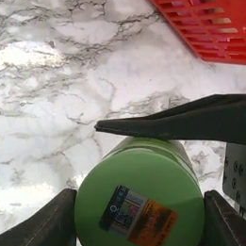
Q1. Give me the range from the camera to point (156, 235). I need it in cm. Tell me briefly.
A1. It's 13.3 centimetres away.

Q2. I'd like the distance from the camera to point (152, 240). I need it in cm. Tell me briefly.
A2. Roughly 13.3 centimetres from the viewpoint.

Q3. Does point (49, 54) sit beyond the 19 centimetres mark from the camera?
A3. Yes.

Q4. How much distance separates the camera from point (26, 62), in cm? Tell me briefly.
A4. I'd say 38.4 centimetres.

